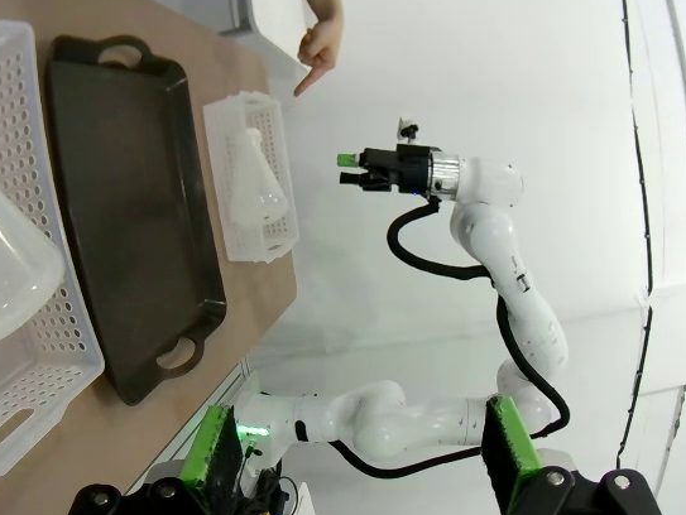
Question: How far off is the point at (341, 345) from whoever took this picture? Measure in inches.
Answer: Close to 70.1 in.

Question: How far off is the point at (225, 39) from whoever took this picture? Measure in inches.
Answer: Close to 33.2 in.

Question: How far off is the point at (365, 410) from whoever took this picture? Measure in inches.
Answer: Close to 37.6 in.

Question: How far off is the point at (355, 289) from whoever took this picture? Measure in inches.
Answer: Close to 68.2 in.

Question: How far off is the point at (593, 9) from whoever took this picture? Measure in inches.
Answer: Close to 53.5 in.

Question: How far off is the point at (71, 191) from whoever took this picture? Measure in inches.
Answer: Close to 16.0 in.

